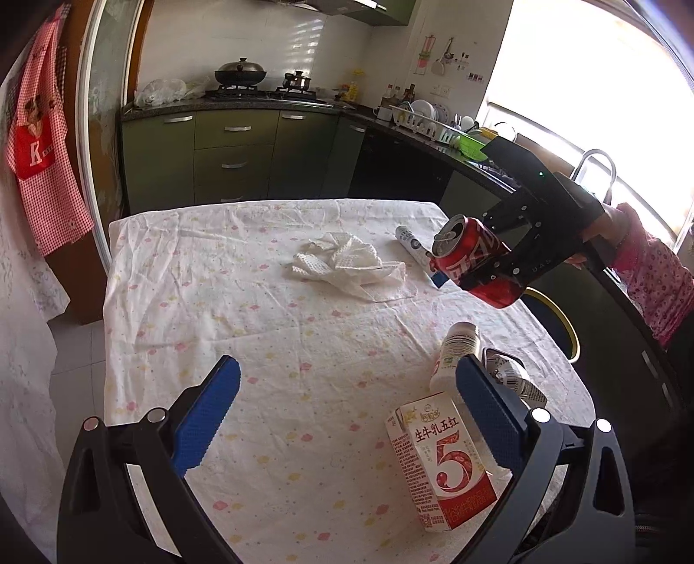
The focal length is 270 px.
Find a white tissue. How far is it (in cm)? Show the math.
Pixel: (341, 259)
Edges: (306, 248), (403, 283)
Apparent size = √((403 − 306)² + (283 − 248)²) = 103 px
Actual size ≈ 13.9 cm
Distance from the camera = focal length × actual size / apparent size = 270 × 13.9 / 103 = 36.4 cm
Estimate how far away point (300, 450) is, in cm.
17.6
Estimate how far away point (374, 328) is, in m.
0.29
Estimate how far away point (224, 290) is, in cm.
27.3
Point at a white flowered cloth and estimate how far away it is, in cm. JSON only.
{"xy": [299, 477], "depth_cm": 16.0}
